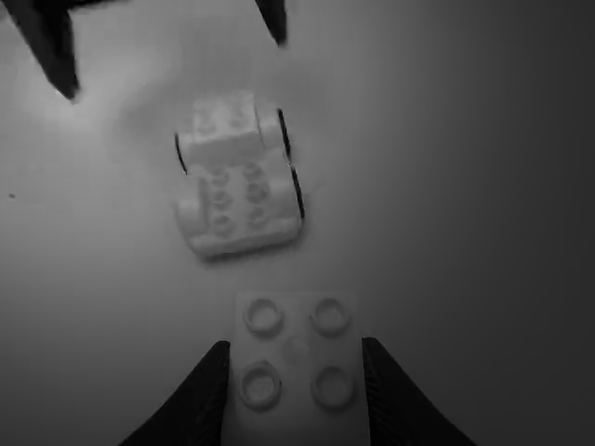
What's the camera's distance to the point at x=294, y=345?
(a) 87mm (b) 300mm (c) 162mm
(a)
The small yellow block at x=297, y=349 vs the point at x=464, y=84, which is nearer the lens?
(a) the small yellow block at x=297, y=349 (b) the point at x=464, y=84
(a)
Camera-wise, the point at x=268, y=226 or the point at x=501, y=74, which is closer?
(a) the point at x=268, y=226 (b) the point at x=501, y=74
(a)
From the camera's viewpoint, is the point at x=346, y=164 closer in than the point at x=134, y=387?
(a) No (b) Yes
(a)
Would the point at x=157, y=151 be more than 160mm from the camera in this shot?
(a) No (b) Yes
(b)
